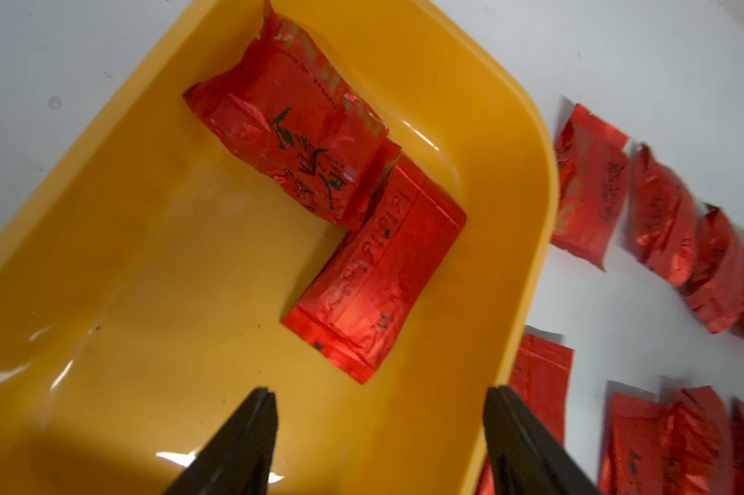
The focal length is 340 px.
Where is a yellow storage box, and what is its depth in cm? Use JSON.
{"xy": [110, 276], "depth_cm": 14.2}
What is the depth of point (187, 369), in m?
0.151
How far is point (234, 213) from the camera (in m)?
0.166
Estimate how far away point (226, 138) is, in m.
0.137
